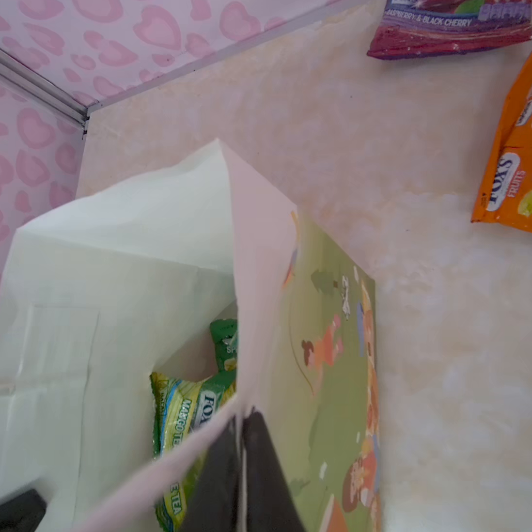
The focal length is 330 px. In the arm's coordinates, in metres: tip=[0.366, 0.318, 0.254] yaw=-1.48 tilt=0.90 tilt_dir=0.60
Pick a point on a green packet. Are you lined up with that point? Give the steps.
Green packet: at (187, 403)
Spot straight below the gripper: (378, 377)
Error right in the image ≈ -0.088 m
Error up in the image ≈ -0.009 m
Image right, in the arm's axes = (cos(yaw), sin(yaw)) = (cos(-1.48), sin(-1.48)) = (0.091, -0.996)
Image up, in the arm's axes = (-sin(yaw), cos(yaw)) = (0.996, 0.091)
Move = error right · image right + error up · image up = -0.088 · (0.091, -0.996) + (-0.009) · (0.996, 0.091) = (-0.017, 0.087) m
New position = tip + move = (0.366, 0.318) + (-0.017, 0.087) = (0.349, 0.405) m
Length of the move = √((-0.017)² + 0.087²) = 0.089 m
Lined up (within 0.02 m)? 0.089 ≥ 0.02, so no
